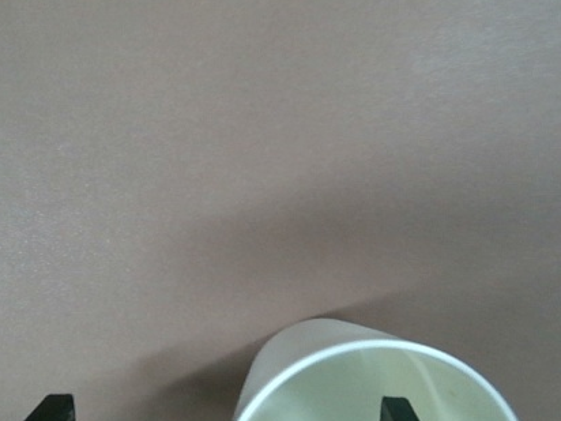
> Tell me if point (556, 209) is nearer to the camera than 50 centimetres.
Yes
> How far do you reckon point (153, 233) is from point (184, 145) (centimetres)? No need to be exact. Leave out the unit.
4
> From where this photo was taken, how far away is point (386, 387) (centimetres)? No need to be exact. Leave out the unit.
21
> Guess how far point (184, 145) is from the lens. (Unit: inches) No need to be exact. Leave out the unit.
8
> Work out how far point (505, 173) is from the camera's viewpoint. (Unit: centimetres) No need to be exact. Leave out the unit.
22
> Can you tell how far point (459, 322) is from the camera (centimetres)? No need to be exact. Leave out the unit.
21
